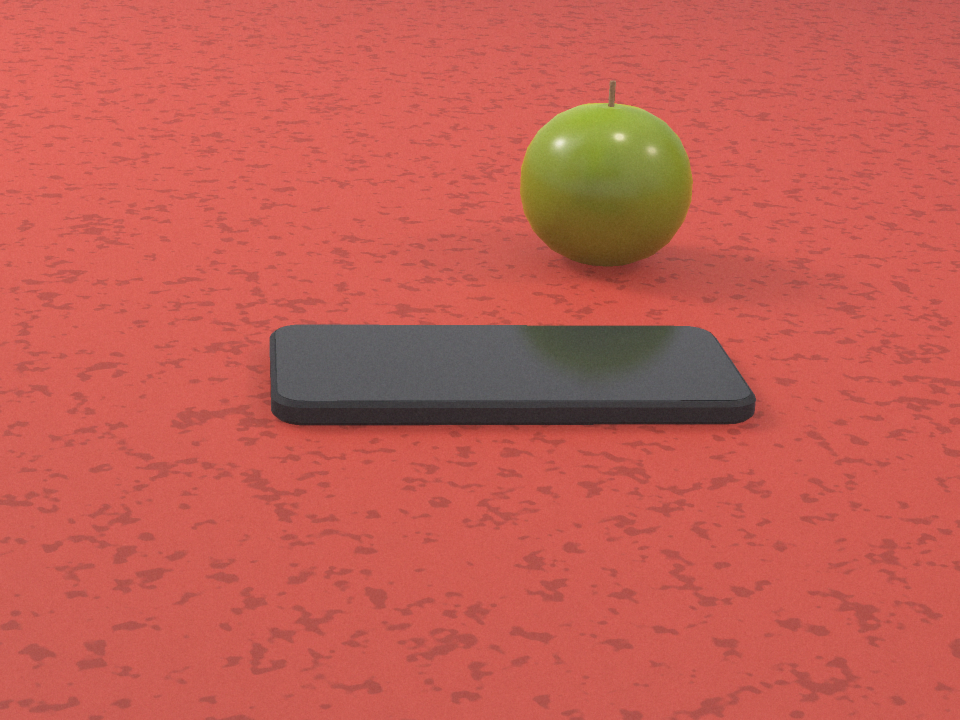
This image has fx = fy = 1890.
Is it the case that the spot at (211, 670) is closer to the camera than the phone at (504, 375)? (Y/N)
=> Y
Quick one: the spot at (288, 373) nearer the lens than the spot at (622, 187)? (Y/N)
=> Y
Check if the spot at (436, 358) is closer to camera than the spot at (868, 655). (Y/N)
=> N
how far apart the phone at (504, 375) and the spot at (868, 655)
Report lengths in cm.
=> 18.7
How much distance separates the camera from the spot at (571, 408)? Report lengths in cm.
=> 59.9
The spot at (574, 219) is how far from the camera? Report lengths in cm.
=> 73.3
